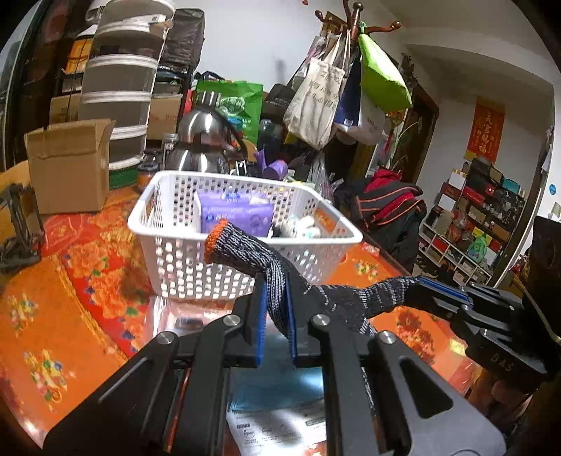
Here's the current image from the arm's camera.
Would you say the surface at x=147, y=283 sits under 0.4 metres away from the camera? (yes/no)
Yes
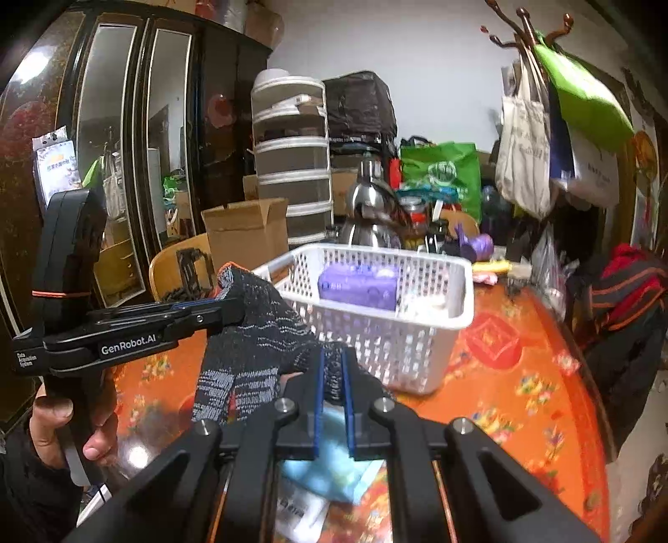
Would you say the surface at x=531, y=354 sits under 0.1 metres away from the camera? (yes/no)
No
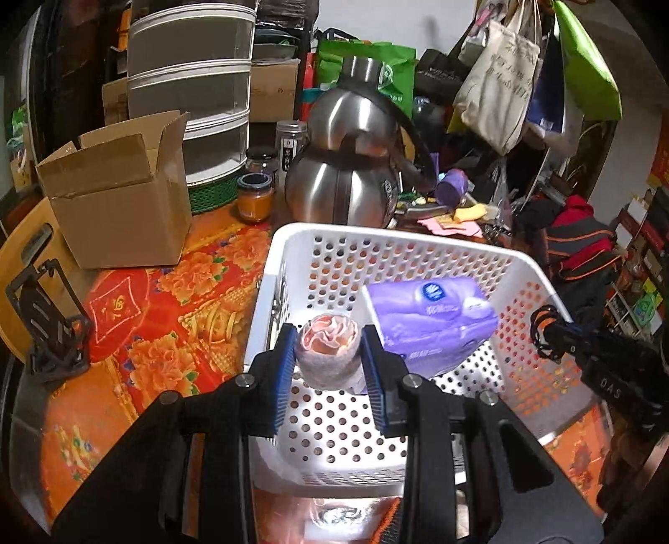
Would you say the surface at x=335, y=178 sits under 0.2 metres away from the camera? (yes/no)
No
